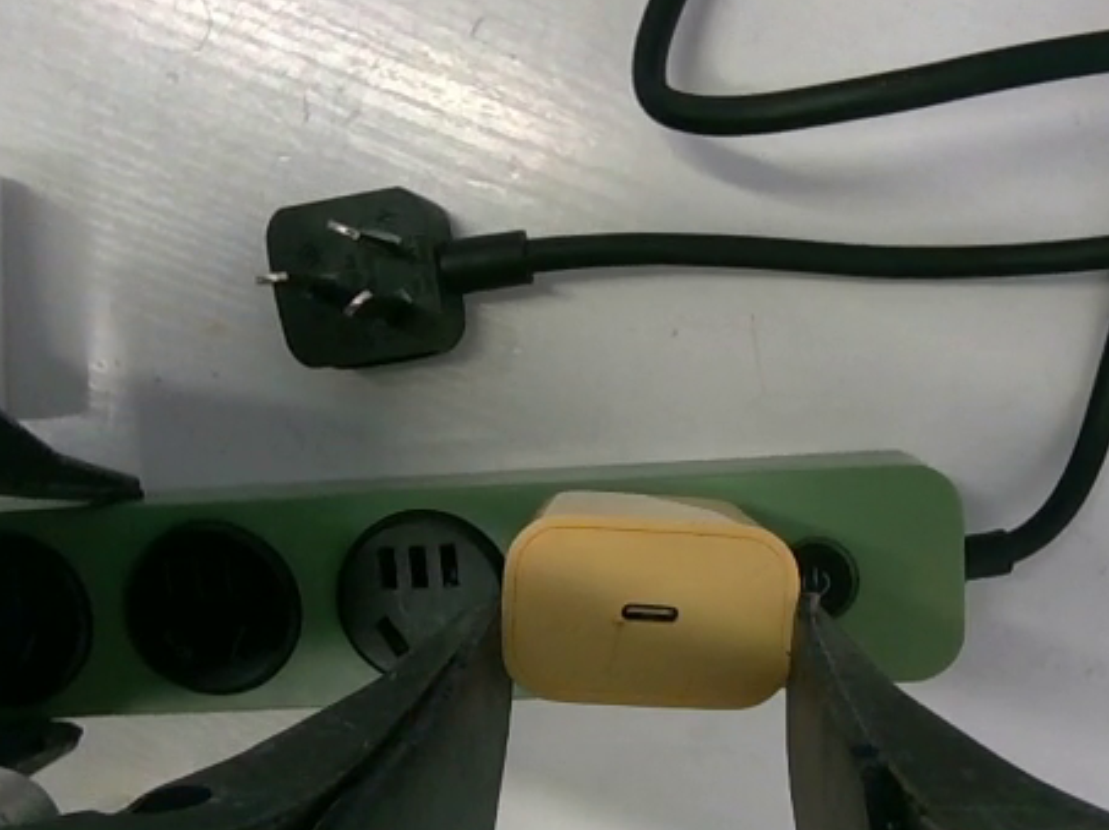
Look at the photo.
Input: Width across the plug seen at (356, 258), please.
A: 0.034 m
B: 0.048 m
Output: A
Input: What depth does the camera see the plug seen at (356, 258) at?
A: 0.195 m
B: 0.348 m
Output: A
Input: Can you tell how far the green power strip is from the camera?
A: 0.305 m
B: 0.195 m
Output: B
